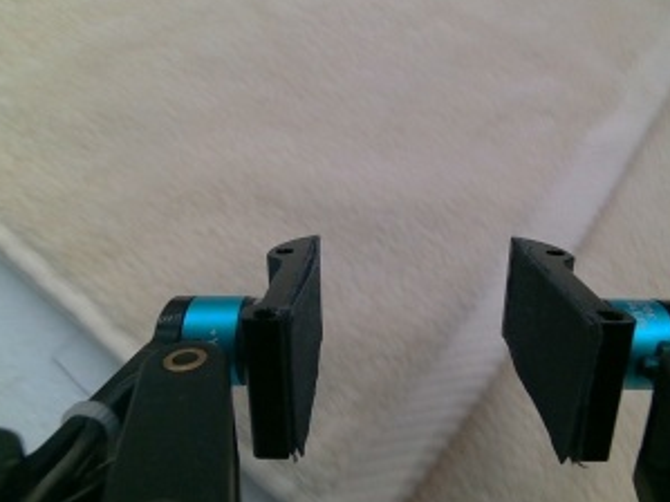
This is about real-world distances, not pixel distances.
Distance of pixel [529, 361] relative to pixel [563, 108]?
0.130 meters
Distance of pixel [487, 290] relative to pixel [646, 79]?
0.126 meters
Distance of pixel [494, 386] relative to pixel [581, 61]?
0.144 meters
